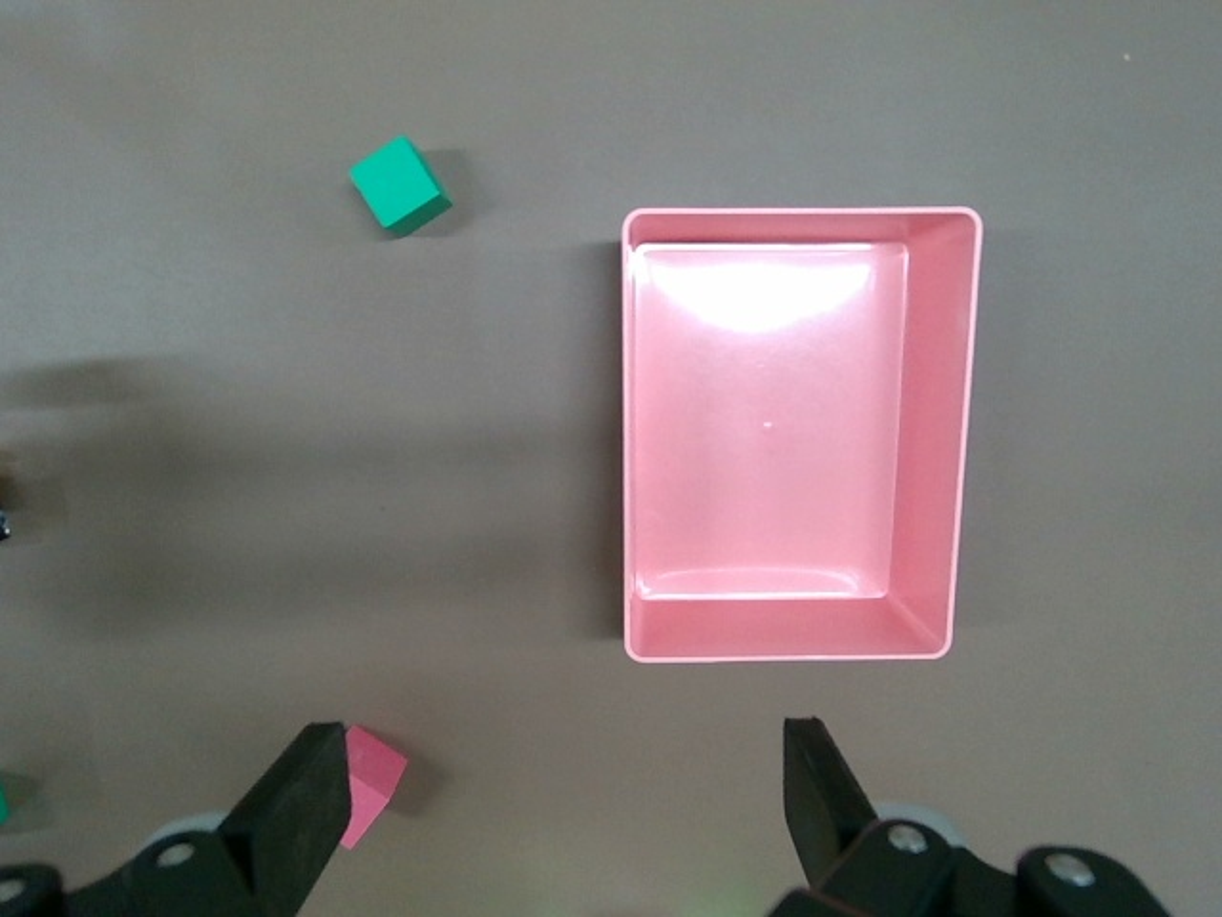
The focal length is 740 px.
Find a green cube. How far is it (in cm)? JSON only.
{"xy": [396, 182], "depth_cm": 53.1}
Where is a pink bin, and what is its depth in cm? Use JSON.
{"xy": [799, 339], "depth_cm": 59.9}
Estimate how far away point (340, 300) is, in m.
0.595
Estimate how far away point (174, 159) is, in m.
0.576
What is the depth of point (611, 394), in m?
0.608
